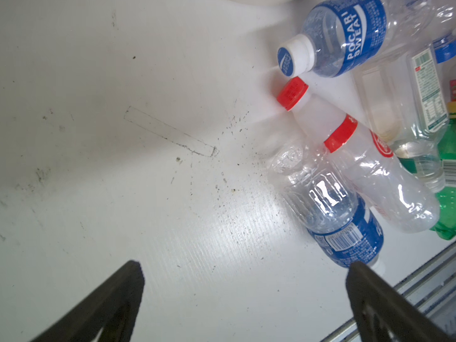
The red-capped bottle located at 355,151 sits 6 in from the gripper's fingertips.
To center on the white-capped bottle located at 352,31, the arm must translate right.
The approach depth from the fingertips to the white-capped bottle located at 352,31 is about 5 in.
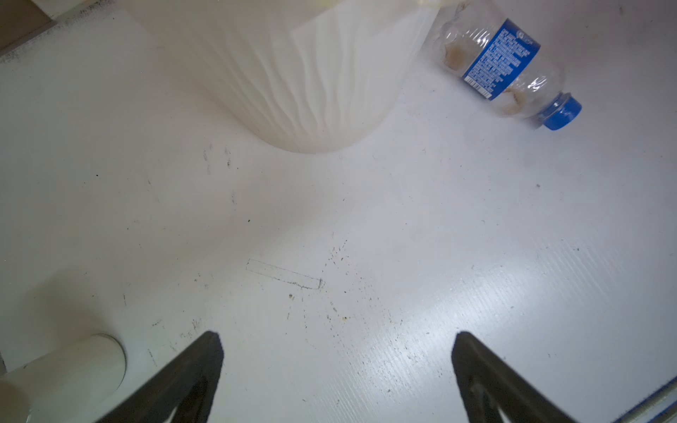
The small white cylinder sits 11 in from the gripper's fingertips.
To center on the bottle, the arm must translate right.
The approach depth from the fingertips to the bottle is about 8 in.
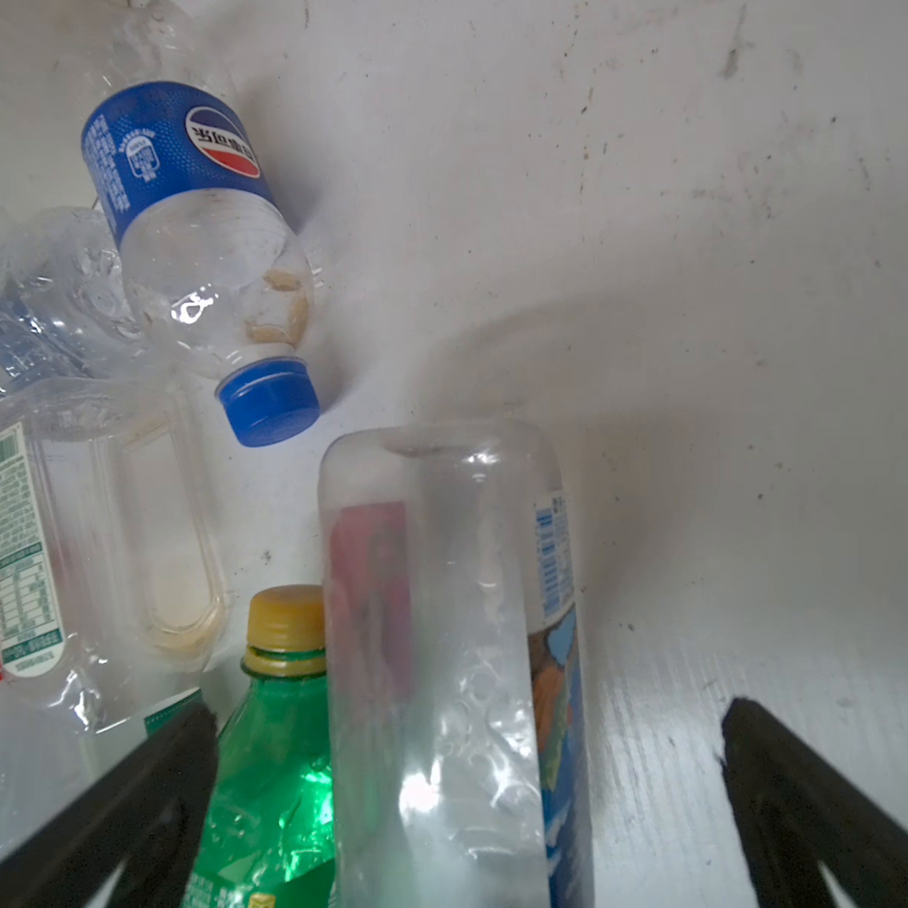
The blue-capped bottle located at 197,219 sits 6 in from the gripper's fingertips.
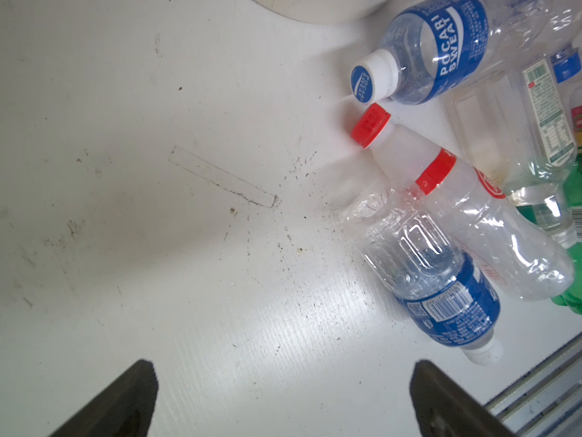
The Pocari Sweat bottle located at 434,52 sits 8 in from the gripper's fingertips.
